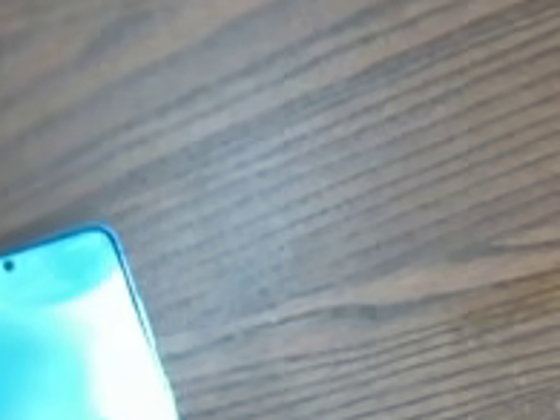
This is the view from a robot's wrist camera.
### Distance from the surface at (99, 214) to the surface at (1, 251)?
~3.6 cm

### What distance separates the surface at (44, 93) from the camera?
~34.0 cm

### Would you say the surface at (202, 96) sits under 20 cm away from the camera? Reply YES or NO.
NO

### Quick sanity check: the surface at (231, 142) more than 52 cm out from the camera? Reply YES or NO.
NO

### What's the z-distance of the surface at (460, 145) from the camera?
~36.7 cm

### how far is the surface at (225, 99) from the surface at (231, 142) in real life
~1.6 cm

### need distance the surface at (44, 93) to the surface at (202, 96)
~5.7 cm

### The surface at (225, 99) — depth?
~35.2 cm

